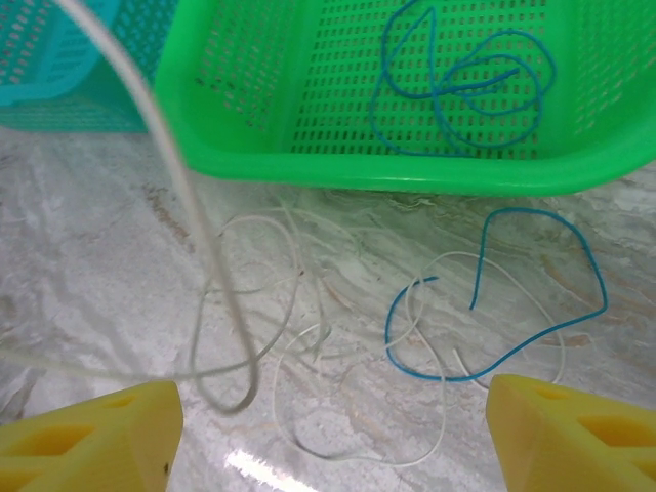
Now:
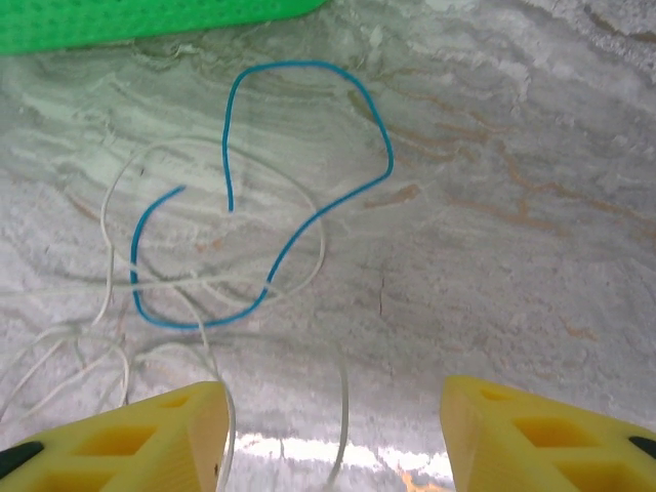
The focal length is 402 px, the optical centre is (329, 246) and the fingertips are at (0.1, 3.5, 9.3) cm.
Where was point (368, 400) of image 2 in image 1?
out of view
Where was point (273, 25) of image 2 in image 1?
[491, 197]
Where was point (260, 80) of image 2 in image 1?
[475, 233]
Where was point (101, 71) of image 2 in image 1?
[363, 205]
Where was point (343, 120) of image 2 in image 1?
[535, 275]
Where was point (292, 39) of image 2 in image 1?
[504, 209]
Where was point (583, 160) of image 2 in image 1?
out of view
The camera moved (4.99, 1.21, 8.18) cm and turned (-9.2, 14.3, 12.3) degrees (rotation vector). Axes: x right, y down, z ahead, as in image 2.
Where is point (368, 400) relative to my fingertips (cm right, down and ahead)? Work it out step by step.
Match in image 1: out of view, so can't triangulate
Depth by eye ≈ 16.1 cm
Right of the camera = (x - centre x) · depth / focal length = (368 - 329) · 16.1 / 402 = 1.6 cm
Down from the camera = (y - centre y) · depth / focal length = (400 - 246) · 16.1 / 402 = 6.2 cm
From the fingertips = (right, down, depth) - fingertips = (1.6, 6.2, 16.1) - (0.1, 3.5, 9.3) = (1.5, 2.7, 6.8) cm
Between the fingers? no
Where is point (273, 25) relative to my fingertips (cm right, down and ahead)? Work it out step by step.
Match in image 1: (491, 197)
Lens distortion: small
Without the rotation = (491, 197) rotated by (9.2, -14.3, -12.3) degrees = (367, 112)
Disparity in x = 367 - 273 = 94 px
Pixels from centre = 367 - 329 = 38 px
Depth = (focal length · move right - pixels from centre · move ahead) / disparity = (402 · 4.99 - 38 · 8.18) / 94 = (2005.98 - 310.84) / 94 = 1695.14 / 94 = 18.0 cm
Right of the camera ≈ -2.6 cm
Down from the camera ≈ -10.0 cm
From the fingertips = (right, down, depth) - fingertips = (-2.6, -10.0, 18.0) - (0.1, 3.5, 9.3) = (-2.7, -13.5, 8.7) cm
Between the fingers? no
